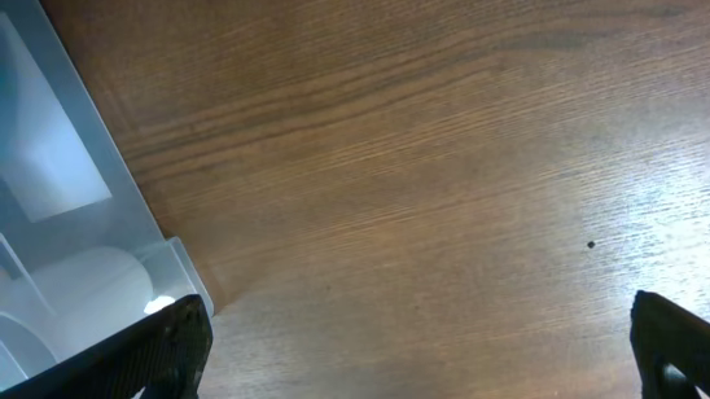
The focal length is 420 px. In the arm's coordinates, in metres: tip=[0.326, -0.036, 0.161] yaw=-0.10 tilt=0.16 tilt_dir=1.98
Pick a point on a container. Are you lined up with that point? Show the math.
Container: at (53, 192)
Where the gripper would land: (433, 142)
Error right in the picture: about -0.258 m
Error up in the picture: about -0.040 m
Picture right, in the arm's axes = (cos(yaw), sin(yaw)) = (cos(-0.10), sin(-0.10)) = (0.995, -0.100)
Picture up, in the arm's axes = (-sin(yaw), cos(yaw)) = (0.100, 0.995)
Move = error right * picture right + error up * picture up = -0.258 * (0.995, -0.100) + (-0.040) * (0.100, 0.995) = (-0.261, -0.014) m
New position = tip + move = (0.326, -0.036) + (-0.261, -0.014) = (0.065, -0.050) m
Distance to move = sqrt((-0.261)^2 + (-0.014)^2) = 0.261 m
Lined up (within 0.02 m)? 0.261 >= 0.02, so no
